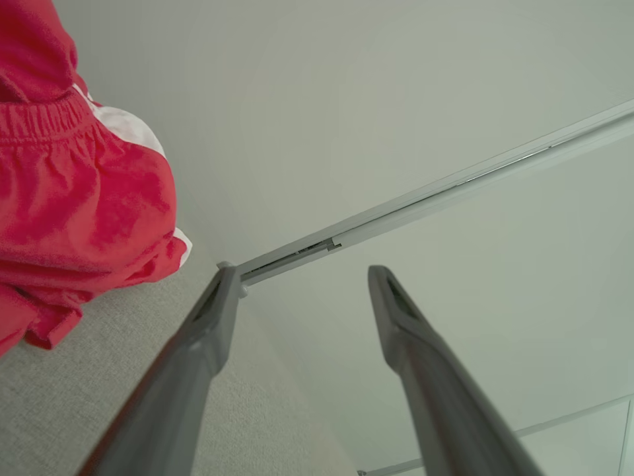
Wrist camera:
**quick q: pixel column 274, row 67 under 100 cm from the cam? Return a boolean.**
true

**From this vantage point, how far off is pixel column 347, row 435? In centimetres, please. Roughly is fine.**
Roughly 113 cm from the viewpoint.

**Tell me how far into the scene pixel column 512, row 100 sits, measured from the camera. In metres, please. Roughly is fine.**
That's 0.61 m.

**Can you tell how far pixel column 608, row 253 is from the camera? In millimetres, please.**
Depth: 783 mm.

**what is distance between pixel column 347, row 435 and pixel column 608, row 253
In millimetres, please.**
~946 mm

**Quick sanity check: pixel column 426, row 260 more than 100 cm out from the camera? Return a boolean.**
false

